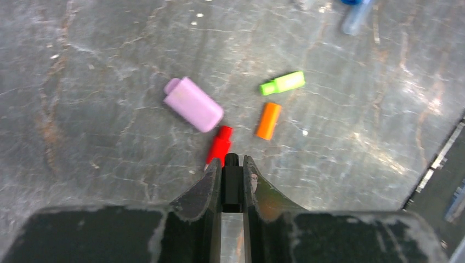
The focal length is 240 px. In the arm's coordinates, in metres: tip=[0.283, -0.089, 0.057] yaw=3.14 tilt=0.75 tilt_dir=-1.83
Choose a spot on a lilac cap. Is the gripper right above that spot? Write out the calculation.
Lilac cap: pixel (188, 99)
Spot straight below the gripper: (222, 148)
Error right in the image ≈ -0.025 m
Error up in the image ≈ 0.038 m
Image right, in the arm's axes = (cos(yaw), sin(yaw)) = (cos(3.14), sin(3.14)) = (-1.000, 0.002)
Image up, in the arm's axes = (-sin(yaw), cos(yaw)) = (-0.002, -1.000)
Move = error right × image right + error up × image up = -0.025 × (-1.000, 0.002) + 0.038 × (-0.002, -1.000) = (0.025, -0.038) m
Target = tip + move = (0.283, -0.089) + (0.025, -0.038) = (0.308, -0.127) m
Distance to move = √(0.025² + (-0.038)²) = 0.045 m
Lined up (within 0.02 m)? 0.045 ≥ 0.02, so no
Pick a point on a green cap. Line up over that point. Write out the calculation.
Green cap: pixel (268, 87)
Spot straight below the gripper: (222, 148)
Error right in the image ≈ 0.038 m
Error up in the image ≈ 0.046 m
Image right, in the arm's axes = (cos(yaw), sin(yaw)) = (cos(3.14), sin(3.14)) = (-1.000, 0.002)
Image up, in the arm's axes = (-sin(yaw), cos(yaw)) = (-0.002, -1.000)
Move = error right × image right + error up × image up = 0.038 × (-1.000, 0.002) + 0.046 × (-0.002, -1.000) = (-0.038, -0.046) m
Target = tip + move = (0.283, -0.089) + (-0.038, -0.046) = (0.245, -0.135) m
Distance to move = √((-0.038)² + (-0.046)²) = 0.060 m
Lined up already (within 0.02 m)? 0.060 ≥ 0.02, so no
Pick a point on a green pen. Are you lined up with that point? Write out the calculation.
Green pen: pixel (284, 83)
Spot straight below the gripper: (222, 148)
Error right in the image ≈ 0.051 m
Error up in the image ≈ 0.049 m
Image right, in the arm's axes = (cos(yaw), sin(yaw)) = (cos(3.14), sin(3.14)) = (-1.000, 0.002)
Image up, in the arm's axes = (-sin(yaw), cos(yaw)) = (-0.002, -1.000)
Move = error right × image right + error up × image up = 0.051 × (-1.000, 0.002) + 0.049 × (-0.002, -1.000) = (-0.051, -0.049) m
Target = tip + move = (0.283, -0.089) + (-0.051, -0.049) = (0.232, -0.138) m
Distance to move = √((-0.051)² + (-0.049)²) = 0.071 m
Lined up (within 0.02 m)? 0.071 ≥ 0.02, so no
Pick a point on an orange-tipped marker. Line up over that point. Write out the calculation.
Orange-tipped marker: pixel (272, 110)
Spot straight below the gripper: (222, 148)
Error right in the image ≈ 0.042 m
Error up in the image ≈ 0.027 m
Image right, in the arm's axes = (cos(yaw), sin(yaw)) = (cos(3.14), sin(3.14)) = (-1.000, 0.002)
Image up, in the arm's axes = (-sin(yaw), cos(yaw)) = (-0.002, -1.000)
Move = error right × image right + error up × image up = 0.042 × (-1.000, 0.002) + 0.027 × (-0.002, -1.000) = (-0.042, -0.027) m
Target = tip + move = (0.283, -0.089) + (-0.042, -0.027) = (0.241, -0.116) m
Distance to move = √((-0.042)² + (-0.027)²) = 0.050 m
Lined up already (within 0.02 m)? 0.050 ≥ 0.02, so no
